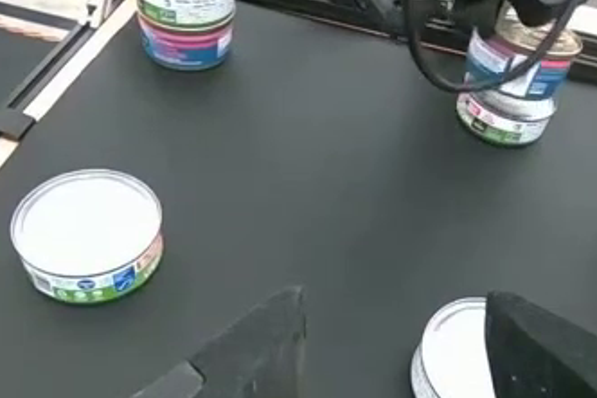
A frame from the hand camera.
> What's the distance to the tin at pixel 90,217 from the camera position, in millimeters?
approximately 354 millimeters
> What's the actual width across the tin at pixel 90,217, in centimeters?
approximately 8.4 centimeters
